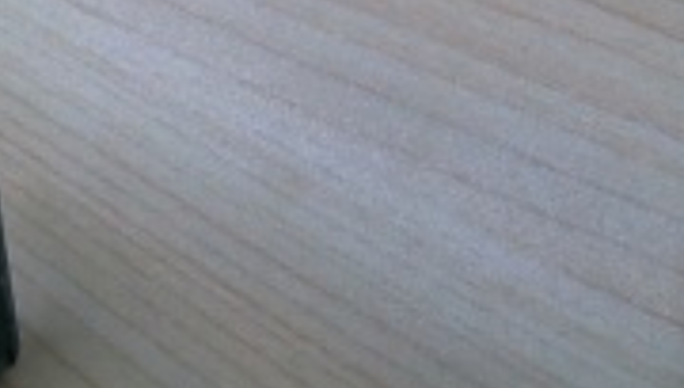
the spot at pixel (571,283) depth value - 0.106 m.
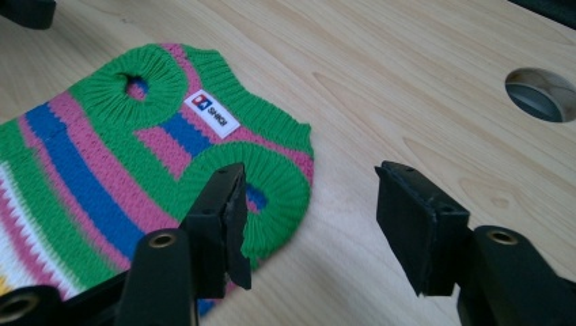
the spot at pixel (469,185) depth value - 0.168 m.
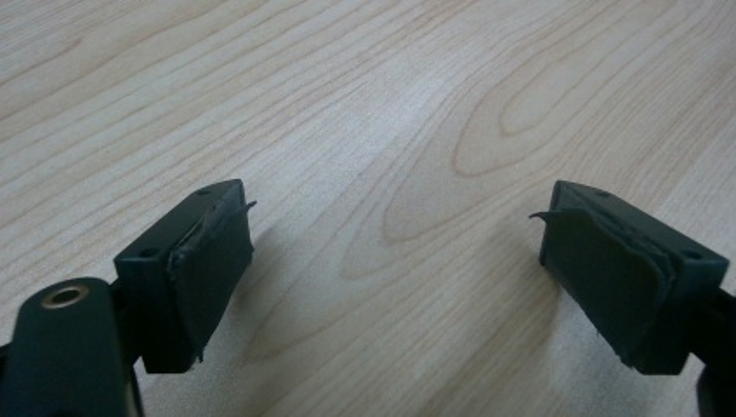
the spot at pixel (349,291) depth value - 0.102 m.
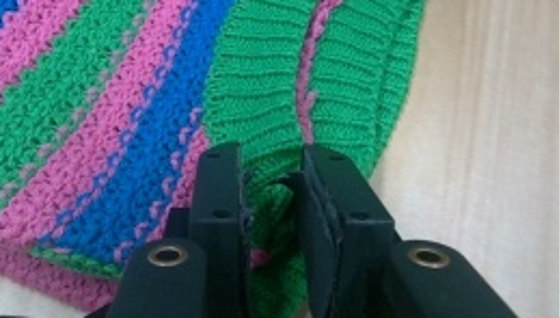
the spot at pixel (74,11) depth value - 0.122 m.
